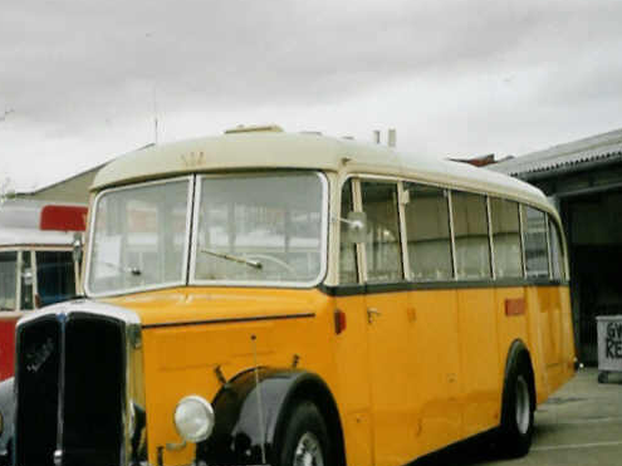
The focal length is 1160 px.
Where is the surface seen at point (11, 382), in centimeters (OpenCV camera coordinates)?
(-189, 94, 724)

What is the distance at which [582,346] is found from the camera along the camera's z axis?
23417 millimetres

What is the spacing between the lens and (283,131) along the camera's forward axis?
854 centimetres

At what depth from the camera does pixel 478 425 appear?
10336mm

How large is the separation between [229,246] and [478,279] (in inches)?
134

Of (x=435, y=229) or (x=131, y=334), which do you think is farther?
(x=435, y=229)

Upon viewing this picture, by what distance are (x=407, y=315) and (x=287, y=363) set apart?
1.71 metres

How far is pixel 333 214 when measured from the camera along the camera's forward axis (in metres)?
7.89

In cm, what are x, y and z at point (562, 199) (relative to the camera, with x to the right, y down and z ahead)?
(492, -66, 2290)

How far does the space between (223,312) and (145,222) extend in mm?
1310

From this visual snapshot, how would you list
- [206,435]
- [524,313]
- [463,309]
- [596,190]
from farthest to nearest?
[596,190]
[524,313]
[463,309]
[206,435]

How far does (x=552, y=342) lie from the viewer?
42.5 ft

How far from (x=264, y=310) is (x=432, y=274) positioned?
8.23 ft

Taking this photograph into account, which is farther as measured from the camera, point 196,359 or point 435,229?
point 435,229

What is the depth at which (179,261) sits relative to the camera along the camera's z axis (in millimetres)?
7880

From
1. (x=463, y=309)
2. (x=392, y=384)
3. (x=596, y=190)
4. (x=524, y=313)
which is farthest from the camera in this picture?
(x=596, y=190)

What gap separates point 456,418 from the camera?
9.77 m

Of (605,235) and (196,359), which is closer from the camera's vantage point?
(196,359)

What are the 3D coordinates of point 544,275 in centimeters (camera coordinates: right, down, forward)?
(257, 47, 1284)

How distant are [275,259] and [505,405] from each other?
13.4 feet

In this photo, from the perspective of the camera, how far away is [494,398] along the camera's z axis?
1081 centimetres

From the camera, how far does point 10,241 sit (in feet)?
48.4

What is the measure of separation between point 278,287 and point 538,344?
534 centimetres
